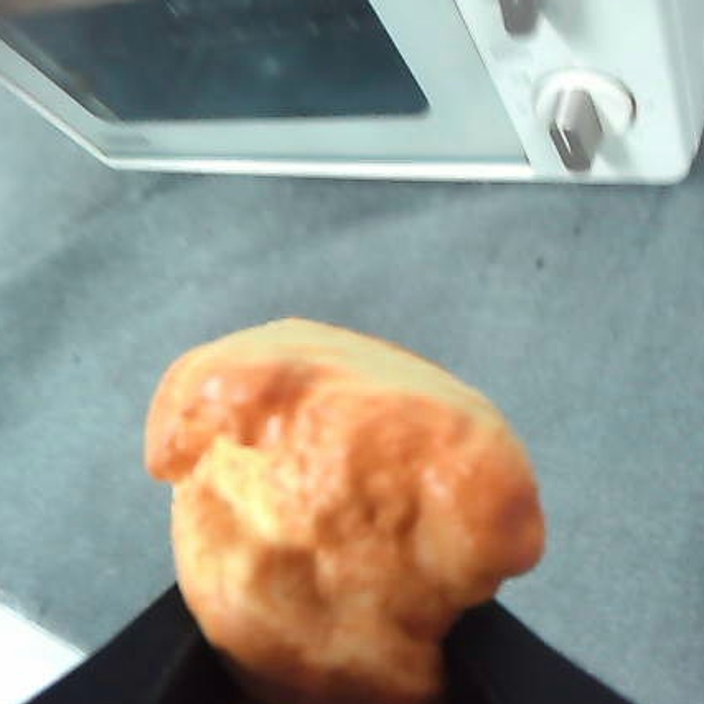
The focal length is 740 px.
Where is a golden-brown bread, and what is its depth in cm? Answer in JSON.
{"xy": [340, 521], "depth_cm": 7.8}
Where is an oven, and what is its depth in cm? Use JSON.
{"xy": [276, 71], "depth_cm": 33.7}
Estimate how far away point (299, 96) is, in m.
0.351
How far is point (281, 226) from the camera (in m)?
0.448
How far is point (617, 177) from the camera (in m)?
0.316
